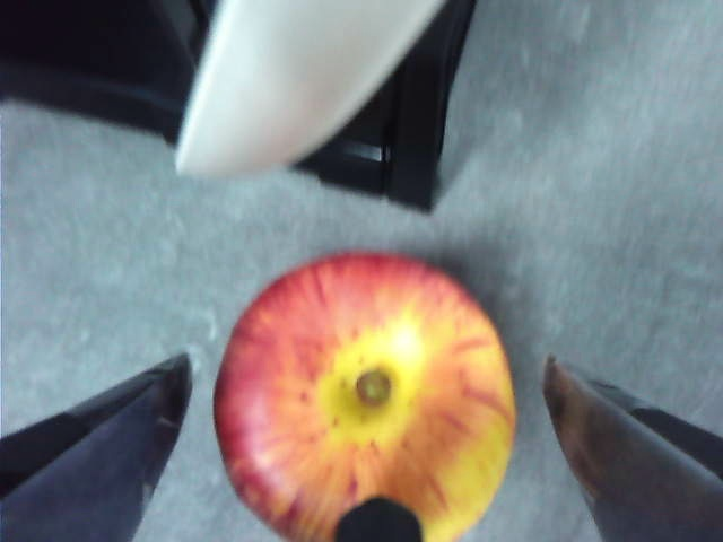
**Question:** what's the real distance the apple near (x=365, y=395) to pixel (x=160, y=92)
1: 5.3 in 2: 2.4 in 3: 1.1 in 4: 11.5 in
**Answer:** 1

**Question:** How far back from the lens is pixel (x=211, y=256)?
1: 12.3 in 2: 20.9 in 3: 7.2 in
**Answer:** 3

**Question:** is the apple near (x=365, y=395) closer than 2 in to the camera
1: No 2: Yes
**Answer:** 1

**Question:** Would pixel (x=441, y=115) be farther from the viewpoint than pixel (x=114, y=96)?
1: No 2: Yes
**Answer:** 1

